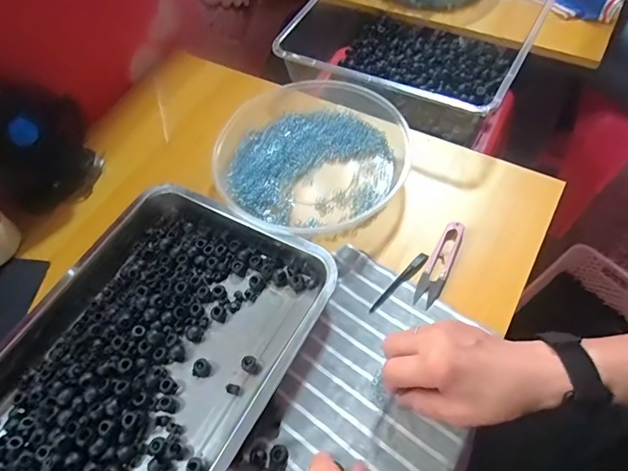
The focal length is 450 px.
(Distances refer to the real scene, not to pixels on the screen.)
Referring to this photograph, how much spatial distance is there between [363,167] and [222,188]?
0.17 m

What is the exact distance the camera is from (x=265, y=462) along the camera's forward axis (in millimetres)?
379

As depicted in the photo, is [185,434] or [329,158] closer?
[185,434]

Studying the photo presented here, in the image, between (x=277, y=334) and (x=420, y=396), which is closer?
(x=420, y=396)

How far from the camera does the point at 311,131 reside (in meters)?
0.56

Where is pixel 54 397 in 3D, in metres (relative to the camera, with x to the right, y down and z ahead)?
(-0.237, 0.148, 0.409)

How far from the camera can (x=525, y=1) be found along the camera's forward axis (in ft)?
2.46

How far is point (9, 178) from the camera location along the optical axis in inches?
20.22

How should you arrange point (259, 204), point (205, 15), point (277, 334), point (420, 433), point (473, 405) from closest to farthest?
point (473, 405) < point (420, 433) < point (277, 334) < point (259, 204) < point (205, 15)

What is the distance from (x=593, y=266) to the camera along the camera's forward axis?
920 mm

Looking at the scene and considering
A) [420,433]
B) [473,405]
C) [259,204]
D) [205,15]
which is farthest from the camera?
[205,15]

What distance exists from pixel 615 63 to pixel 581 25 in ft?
0.44

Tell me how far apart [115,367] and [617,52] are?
0.90m

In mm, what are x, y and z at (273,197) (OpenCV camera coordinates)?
(-47, -44, 520)

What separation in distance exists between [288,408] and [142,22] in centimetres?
55.0

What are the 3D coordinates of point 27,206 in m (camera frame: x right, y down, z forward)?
(-0.339, -0.034, 0.529)

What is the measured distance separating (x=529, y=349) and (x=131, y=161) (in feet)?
1.65

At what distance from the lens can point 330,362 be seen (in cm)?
42.3

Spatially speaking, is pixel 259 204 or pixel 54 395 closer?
pixel 54 395

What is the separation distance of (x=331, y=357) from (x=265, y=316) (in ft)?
0.26

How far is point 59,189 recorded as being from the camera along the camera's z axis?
0.55 meters

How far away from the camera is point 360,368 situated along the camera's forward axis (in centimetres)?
41.8

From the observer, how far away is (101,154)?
0.59 m
